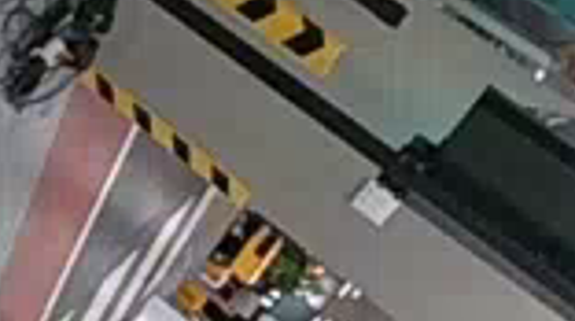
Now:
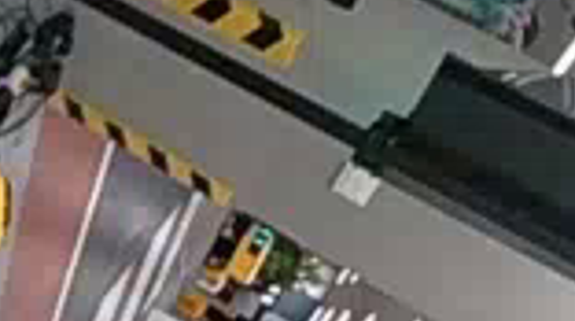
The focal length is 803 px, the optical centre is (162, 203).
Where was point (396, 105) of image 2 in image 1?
[429, 130]
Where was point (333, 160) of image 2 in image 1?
[356, 176]
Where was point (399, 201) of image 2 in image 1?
[418, 226]
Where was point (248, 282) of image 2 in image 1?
[250, 282]
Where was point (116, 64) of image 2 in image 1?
[153, 49]
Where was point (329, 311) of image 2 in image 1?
out of view
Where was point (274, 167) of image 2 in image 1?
[296, 174]
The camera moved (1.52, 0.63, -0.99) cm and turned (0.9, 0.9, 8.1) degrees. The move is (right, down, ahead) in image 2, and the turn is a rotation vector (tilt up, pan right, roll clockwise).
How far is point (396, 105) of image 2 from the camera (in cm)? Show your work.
Match in image 1: (429, 130)
Lens distortion: small
Without the rotation = (429, 130) rotated by (-0.9, -0.9, -8.1) degrees = (403, 107)
Disparity in x = 403 - 396 = 7 px, too small to triangulate
Estimated depth ≈ 252.4 cm
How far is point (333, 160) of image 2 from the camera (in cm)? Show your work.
Match in image 1: (356, 176)
Lens distortion: small
Without the rotation = (356, 176) rotated by (-0.9, -0.9, -8.1) degrees = (338, 163)
Disparity in x = 338 - 333 = 5 px, too small to triangulate
Estimated depth ≈ 262.2 cm
